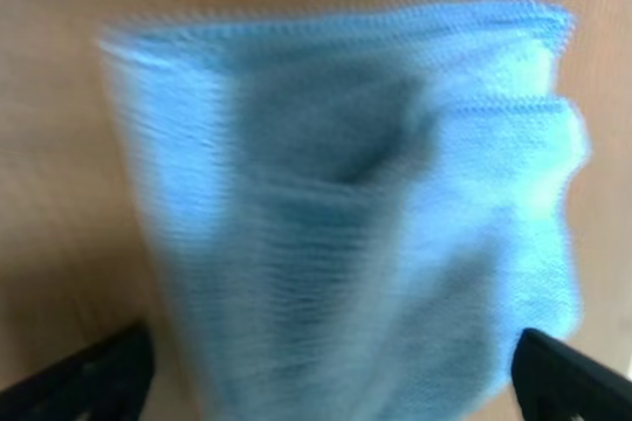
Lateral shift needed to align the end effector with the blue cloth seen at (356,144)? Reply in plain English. I'd say 0.4 inches to the right.
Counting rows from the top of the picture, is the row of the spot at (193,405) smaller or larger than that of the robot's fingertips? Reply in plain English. The row number is larger for the spot at (193,405).
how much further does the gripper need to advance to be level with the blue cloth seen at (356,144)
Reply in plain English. Still 1.3 inches.
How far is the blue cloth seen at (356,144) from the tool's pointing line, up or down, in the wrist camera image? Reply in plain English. Offset is 1.7 inches up.
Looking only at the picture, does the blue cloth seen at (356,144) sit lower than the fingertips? No.
